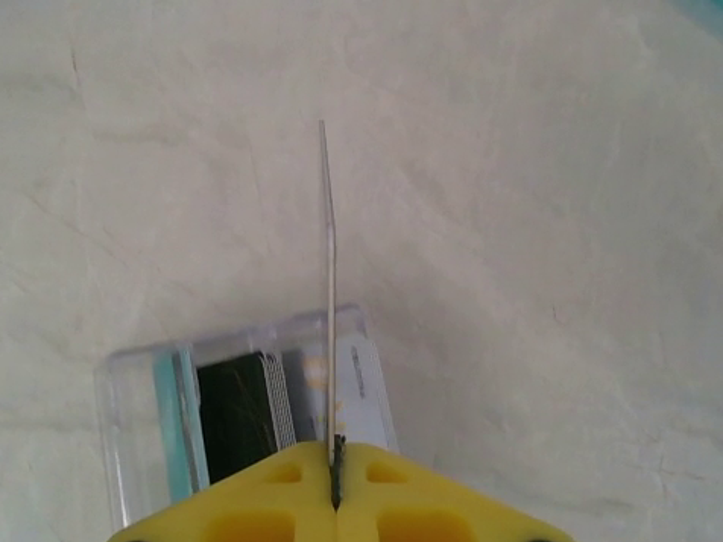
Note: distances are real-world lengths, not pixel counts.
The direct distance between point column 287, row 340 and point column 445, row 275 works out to 0.101 m.
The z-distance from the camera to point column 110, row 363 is 0.269 m.
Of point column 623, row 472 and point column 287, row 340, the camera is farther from point column 623, row 472.
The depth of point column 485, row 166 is 0.313 m.
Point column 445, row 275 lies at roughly 0.298 m from the camera.
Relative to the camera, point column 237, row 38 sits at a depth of 0.310 m.
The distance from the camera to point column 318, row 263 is 0.291 m.
